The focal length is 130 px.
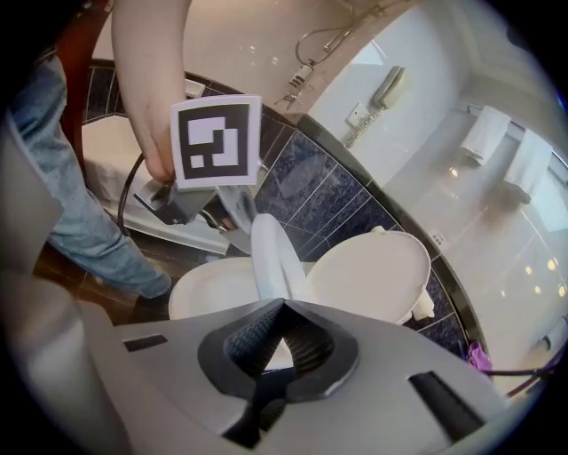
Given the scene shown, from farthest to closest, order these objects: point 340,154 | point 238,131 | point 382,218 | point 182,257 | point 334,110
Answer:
point 182,257, point 382,218, point 340,154, point 334,110, point 238,131

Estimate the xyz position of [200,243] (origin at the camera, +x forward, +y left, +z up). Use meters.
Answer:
(0.772, 0.542, -0.073)

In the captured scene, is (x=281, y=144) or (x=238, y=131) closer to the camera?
(x=238, y=131)

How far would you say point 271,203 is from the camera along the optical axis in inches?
24.77

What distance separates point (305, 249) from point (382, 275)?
2.044ft

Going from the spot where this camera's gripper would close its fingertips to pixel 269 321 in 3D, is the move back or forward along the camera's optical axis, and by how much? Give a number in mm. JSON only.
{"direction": "back", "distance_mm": 18}

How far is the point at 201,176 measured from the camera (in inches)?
3.55

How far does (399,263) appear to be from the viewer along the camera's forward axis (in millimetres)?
350

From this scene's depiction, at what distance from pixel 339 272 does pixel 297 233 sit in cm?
39.1

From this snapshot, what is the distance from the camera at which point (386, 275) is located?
367 mm

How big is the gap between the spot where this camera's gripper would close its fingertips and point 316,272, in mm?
484

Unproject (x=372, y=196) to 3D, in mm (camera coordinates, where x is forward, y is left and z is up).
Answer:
(684, -506, 201)

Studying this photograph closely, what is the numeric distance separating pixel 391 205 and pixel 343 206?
0.859 feet

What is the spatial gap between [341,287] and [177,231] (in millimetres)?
917

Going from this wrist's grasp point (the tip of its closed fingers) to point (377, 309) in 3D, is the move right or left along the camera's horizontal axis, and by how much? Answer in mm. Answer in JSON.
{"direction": "right", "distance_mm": 299}

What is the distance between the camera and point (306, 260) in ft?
3.500

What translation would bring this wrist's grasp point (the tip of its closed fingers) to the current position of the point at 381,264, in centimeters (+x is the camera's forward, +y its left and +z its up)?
(28.6, -33.5, -5.9)

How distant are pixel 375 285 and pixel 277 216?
533 millimetres

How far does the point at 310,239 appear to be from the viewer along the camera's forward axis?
895 mm

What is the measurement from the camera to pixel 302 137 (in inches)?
16.79

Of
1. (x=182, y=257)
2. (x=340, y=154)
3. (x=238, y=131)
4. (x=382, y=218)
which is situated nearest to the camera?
(x=238, y=131)

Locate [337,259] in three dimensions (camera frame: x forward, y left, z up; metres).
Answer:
(0.512, -0.212, -0.114)

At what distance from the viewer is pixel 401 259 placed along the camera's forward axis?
1.149ft

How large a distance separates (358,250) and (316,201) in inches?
12.59

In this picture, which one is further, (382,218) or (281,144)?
(382,218)

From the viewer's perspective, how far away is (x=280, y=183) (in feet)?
1.829

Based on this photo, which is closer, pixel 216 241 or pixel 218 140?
pixel 218 140
